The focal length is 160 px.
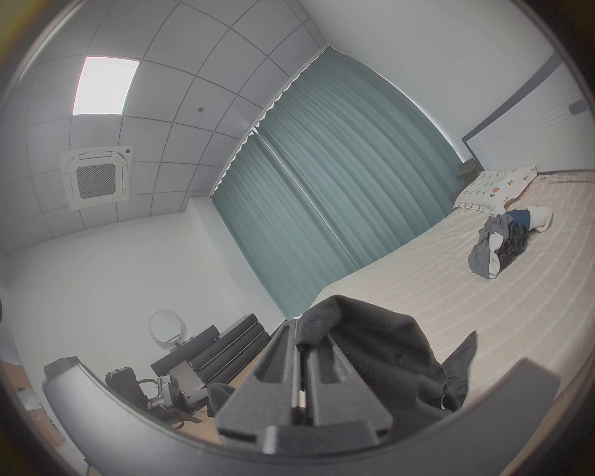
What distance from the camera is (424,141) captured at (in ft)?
4.137

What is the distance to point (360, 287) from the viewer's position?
1.170 m

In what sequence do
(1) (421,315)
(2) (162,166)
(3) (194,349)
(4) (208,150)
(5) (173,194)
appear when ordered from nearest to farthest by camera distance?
(1) (421,315) < (3) (194,349) < (2) (162,166) < (4) (208,150) < (5) (173,194)

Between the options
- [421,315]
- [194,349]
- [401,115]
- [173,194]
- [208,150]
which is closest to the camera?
[421,315]

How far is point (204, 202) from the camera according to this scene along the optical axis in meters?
2.908

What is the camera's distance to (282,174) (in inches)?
85.11

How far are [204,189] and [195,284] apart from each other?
179.3 cm

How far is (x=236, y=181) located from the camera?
2.628 metres

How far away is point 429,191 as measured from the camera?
4.475 ft

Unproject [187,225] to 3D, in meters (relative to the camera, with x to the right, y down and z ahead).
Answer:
(-2.159, -0.243, 2.790)

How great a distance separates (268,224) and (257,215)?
10.11 inches

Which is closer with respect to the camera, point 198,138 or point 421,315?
point 421,315

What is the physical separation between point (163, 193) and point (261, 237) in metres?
1.855

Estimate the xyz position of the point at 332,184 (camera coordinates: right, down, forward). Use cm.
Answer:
(44.0, -63.9, 186.6)

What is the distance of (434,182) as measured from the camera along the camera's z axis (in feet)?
4.307

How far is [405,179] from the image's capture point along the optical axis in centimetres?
146.5

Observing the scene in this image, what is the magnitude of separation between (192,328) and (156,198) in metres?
2.173

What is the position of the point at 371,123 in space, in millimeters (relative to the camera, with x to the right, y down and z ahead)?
(844, -1283, 1471)

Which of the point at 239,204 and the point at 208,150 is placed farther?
the point at 239,204

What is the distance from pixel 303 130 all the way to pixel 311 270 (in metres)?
1.922

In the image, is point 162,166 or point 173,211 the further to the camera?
point 173,211

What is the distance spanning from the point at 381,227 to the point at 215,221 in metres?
2.785

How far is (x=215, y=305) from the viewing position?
2.401 m
